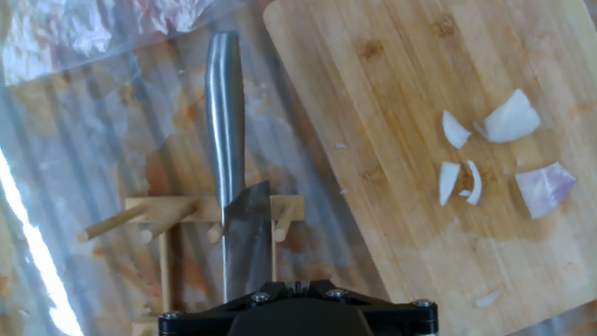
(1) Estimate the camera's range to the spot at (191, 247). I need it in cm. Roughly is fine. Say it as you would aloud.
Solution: Forty centimetres
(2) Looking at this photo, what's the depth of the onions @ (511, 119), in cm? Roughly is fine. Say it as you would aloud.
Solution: Thirty-three centimetres
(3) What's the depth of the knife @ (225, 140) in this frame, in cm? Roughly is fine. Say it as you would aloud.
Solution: Twenty-nine centimetres
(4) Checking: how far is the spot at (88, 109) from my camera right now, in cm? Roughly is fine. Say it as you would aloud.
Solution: Thirty-nine centimetres
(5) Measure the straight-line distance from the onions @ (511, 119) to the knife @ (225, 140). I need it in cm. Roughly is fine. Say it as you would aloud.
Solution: Twenty-two centimetres
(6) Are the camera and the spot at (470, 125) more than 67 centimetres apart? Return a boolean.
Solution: False
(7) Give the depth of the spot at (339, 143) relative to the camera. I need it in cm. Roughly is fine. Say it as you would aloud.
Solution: Thirty-six centimetres
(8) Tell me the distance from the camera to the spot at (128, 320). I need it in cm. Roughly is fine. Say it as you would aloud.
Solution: Forty-one centimetres
